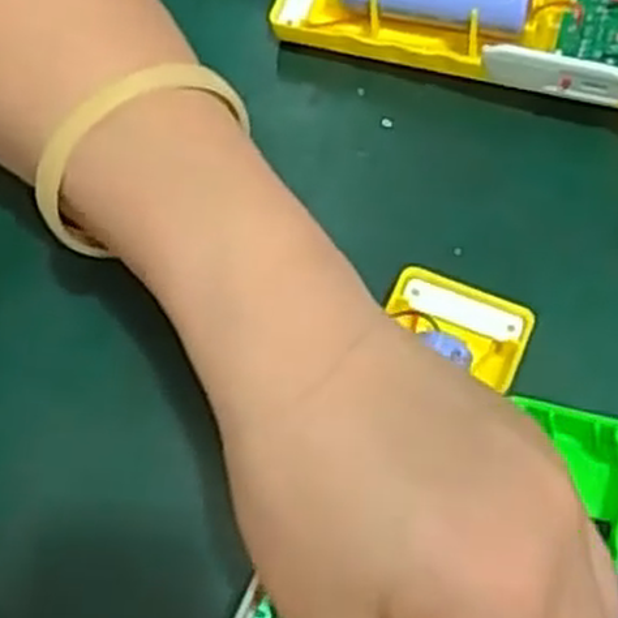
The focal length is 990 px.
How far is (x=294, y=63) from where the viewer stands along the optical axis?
0.357 m

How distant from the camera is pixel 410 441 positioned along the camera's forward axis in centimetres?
20.8

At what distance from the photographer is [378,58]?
1.119ft

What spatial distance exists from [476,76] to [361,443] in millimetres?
174

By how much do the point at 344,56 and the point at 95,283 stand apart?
0.120 metres

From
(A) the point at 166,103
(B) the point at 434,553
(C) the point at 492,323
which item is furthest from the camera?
(C) the point at 492,323

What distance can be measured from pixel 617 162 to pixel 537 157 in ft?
0.088

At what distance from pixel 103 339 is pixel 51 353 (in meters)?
0.017

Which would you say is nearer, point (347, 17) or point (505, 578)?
point (505, 578)

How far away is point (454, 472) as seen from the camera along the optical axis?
0.679 feet

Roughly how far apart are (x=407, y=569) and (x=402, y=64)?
20.1 cm

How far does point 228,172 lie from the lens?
0.801 ft

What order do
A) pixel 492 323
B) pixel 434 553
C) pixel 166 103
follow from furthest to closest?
pixel 492 323
pixel 166 103
pixel 434 553

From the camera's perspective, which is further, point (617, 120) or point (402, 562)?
point (617, 120)

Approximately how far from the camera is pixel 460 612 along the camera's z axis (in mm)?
200

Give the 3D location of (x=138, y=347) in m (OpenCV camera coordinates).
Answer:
(-0.055, 0.012, 0.322)

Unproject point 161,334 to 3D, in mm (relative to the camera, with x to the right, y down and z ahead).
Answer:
(-48, 8, 321)

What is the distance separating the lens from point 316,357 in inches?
8.40

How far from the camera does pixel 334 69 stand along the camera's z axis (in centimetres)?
35.4

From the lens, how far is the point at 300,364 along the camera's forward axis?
212 millimetres

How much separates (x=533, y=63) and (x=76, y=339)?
174 millimetres

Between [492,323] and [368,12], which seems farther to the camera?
[368,12]

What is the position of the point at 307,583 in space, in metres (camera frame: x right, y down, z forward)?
(0.000, 0.057, 0.210)
